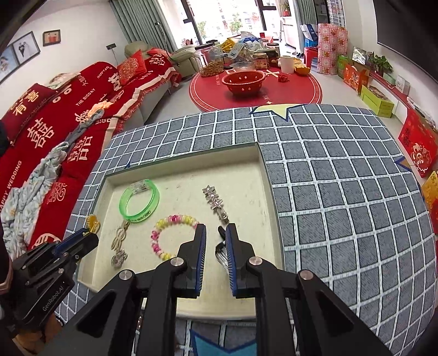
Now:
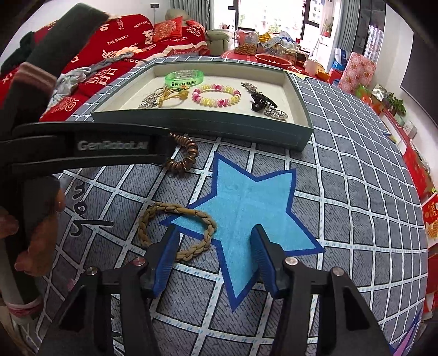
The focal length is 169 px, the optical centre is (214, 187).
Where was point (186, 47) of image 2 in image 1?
[154, 81]
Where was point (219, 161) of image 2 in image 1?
[195, 338]
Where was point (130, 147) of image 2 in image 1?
moved
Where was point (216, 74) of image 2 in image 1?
[175, 172]
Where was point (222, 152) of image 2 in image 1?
[196, 329]
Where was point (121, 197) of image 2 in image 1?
out of view
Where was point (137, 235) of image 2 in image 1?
out of view
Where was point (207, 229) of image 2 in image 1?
out of view
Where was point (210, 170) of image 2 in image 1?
[190, 346]
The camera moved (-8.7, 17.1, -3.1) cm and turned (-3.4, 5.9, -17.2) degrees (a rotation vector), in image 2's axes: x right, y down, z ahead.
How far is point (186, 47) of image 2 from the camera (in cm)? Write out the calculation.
Match in image 1: (154, 81)
Lens distortion: too large to triangulate
Estimated depth: about 129.8 cm
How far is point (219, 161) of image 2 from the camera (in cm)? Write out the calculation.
Match in image 1: (195, 338)
Lens distortion: too large to triangulate
Estimated depth: about 16.6 cm
